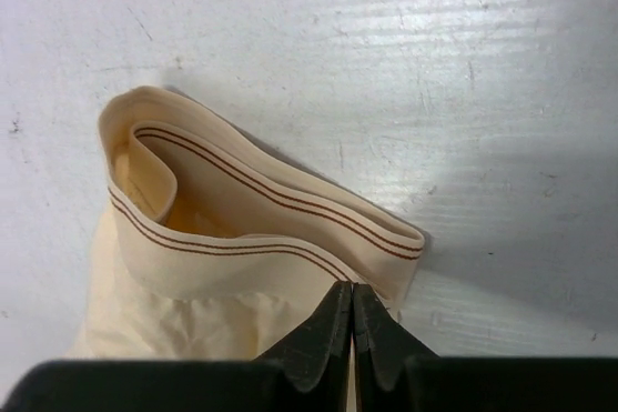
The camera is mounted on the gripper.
<question>Operator question: is the cloth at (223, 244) on the right of the gripper? (Y/N)</question>
<answer>N</answer>
<question>Could you estimate how far the cloth is from the camera? Use a full sentence.</question>
<answer>Along the camera's viewing axis, the cloth is 15.8 cm out.</answer>
